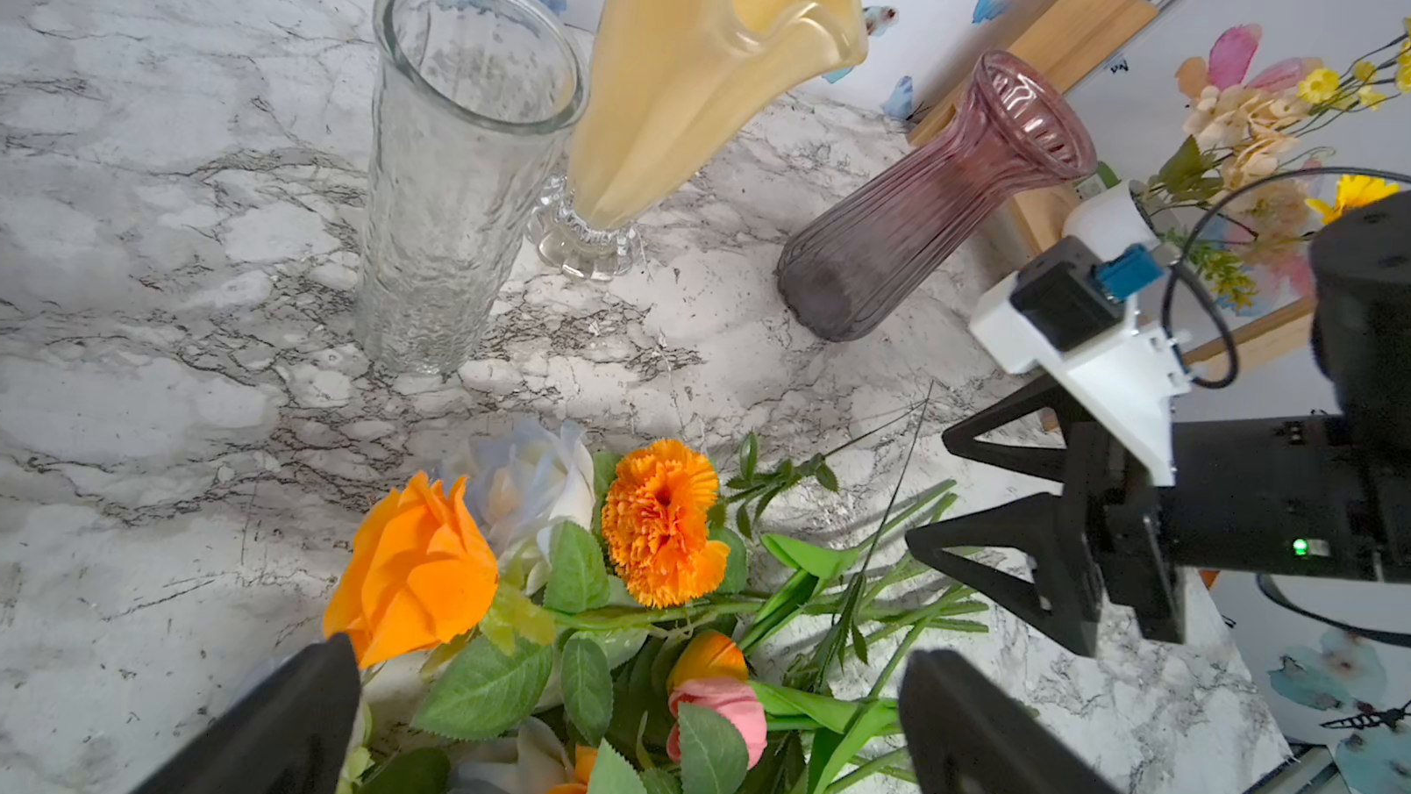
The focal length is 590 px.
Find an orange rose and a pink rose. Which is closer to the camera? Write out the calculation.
Orange rose: at (417, 587), depth ≈ 20.8 cm
Pink rose: at (727, 697), depth ≈ 23.4 cm
Comparison: 20.8 < 23.4
Closer to the camera: orange rose
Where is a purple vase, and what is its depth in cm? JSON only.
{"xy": [1014, 145], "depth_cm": 34.6}
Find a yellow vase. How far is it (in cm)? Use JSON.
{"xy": [716, 32], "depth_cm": 24.3}
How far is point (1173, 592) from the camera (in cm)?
22.1
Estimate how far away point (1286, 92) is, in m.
0.460
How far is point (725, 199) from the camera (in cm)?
54.3
